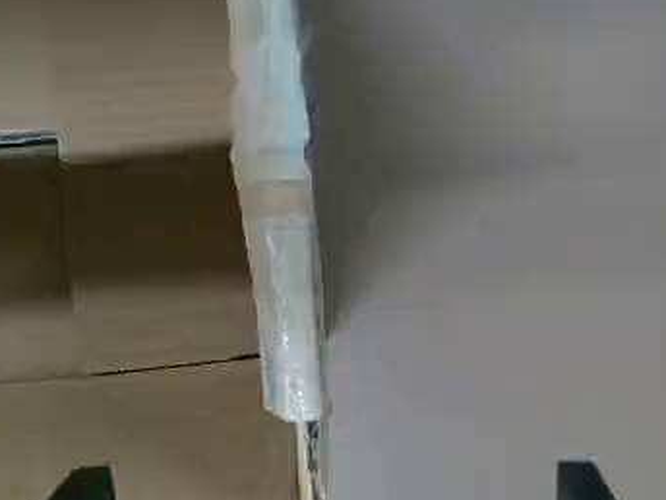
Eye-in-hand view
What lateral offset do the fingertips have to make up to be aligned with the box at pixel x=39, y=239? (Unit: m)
left 0.156 meters
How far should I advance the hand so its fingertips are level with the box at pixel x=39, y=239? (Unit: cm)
20.2 centimeters
